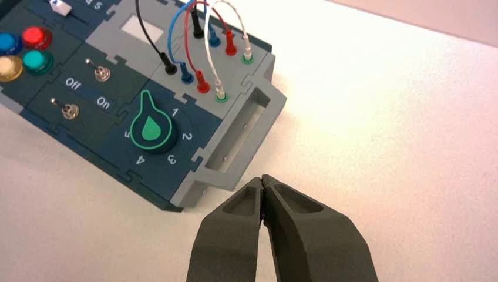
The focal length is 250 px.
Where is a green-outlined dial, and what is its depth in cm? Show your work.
Position in the image: (152, 128)
Edge pixels: (131, 139), (165, 113)
Apparent size = sqrt((165 - 131)^2 + (139 - 113)^2) = 43 px
True size ≈ 4.1 cm
Depth = focal length * true size / apparent size = 250 * 4.1 / 43 = 23.8 cm
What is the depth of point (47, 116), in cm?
26.9
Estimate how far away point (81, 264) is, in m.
0.305
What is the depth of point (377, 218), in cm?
31.6
